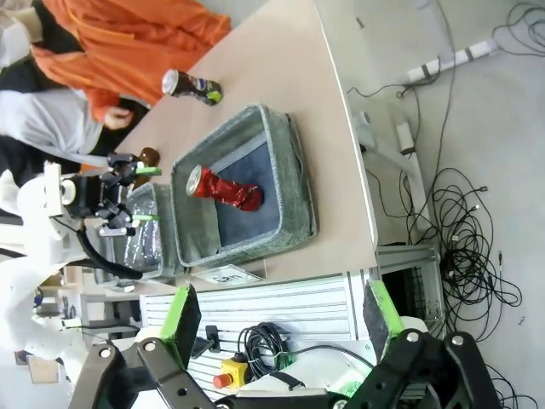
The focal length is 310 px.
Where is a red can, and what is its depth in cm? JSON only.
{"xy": [223, 188], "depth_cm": 50.7}
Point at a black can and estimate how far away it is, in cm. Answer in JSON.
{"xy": [192, 86], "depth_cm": 61.2}
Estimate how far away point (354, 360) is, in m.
0.536
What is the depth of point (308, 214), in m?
0.464
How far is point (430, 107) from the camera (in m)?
1.254
